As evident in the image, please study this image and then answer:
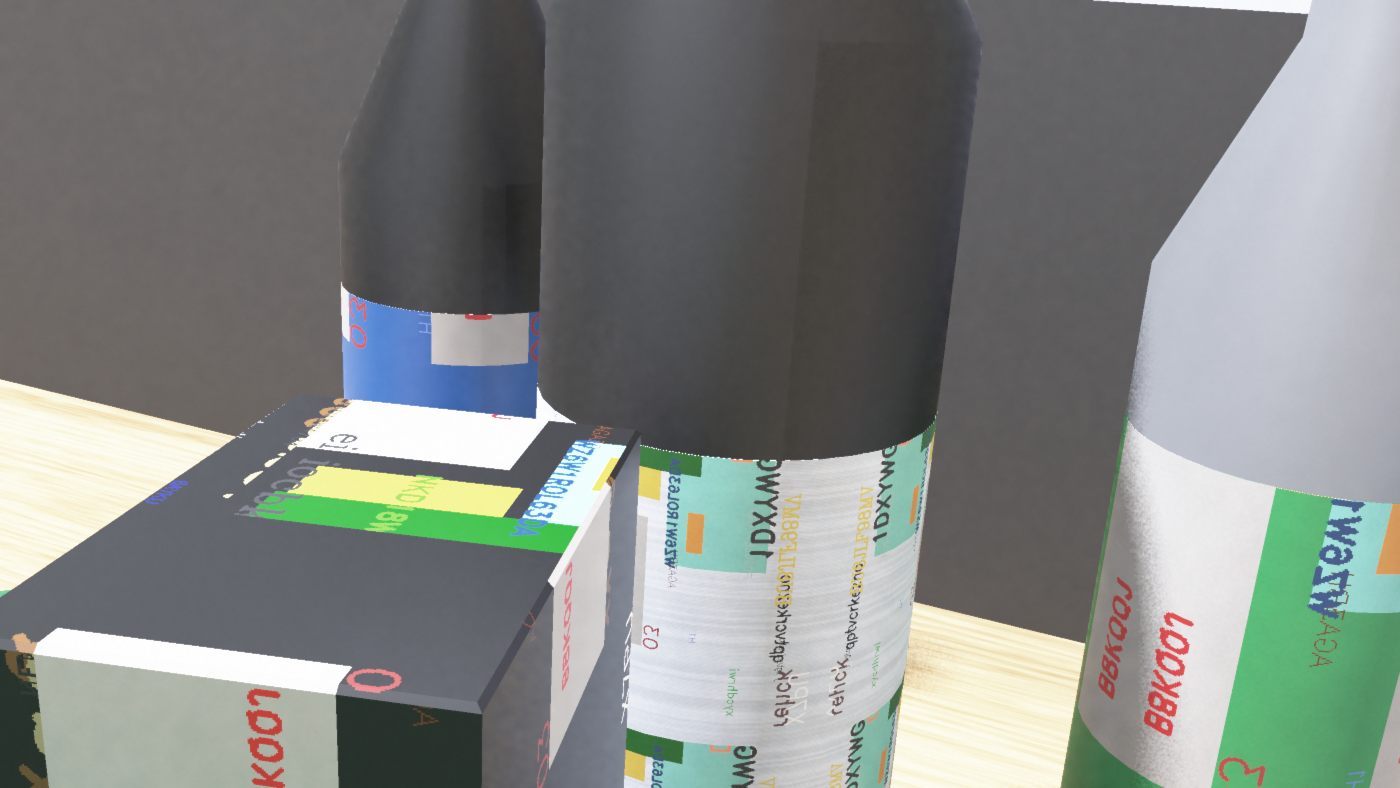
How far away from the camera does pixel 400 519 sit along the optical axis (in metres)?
0.169

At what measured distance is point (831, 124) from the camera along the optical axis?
223 millimetres

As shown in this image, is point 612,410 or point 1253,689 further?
point 1253,689

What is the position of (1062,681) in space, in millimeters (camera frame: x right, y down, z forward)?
(136, 107, 475)

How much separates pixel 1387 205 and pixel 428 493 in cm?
19.0

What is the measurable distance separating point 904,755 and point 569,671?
0.280 m

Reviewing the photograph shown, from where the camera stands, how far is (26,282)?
696mm

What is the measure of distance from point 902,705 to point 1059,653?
81 millimetres

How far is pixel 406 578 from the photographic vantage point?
15.3cm

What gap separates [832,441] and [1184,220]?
3.98 inches

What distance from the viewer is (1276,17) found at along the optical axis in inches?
16.57

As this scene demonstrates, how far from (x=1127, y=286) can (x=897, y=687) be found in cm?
23.4

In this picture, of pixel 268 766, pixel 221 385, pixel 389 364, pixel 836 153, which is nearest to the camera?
pixel 268 766

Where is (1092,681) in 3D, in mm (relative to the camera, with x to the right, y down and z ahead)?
(95, 69, 307)

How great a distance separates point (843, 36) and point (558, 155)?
0.061 m

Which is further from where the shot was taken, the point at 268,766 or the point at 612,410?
the point at 612,410

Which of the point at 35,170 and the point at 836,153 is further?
the point at 35,170

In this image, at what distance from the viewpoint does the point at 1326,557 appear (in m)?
0.258

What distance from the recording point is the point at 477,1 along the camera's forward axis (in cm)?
34.1

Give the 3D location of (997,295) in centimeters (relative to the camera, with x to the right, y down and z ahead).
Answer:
(11.3, -3.7, 48.2)

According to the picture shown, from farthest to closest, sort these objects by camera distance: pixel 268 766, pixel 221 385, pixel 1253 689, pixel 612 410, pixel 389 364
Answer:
pixel 221 385
pixel 389 364
pixel 1253 689
pixel 612 410
pixel 268 766

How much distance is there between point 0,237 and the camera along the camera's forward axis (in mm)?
695

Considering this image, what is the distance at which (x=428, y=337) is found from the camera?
13.76 inches
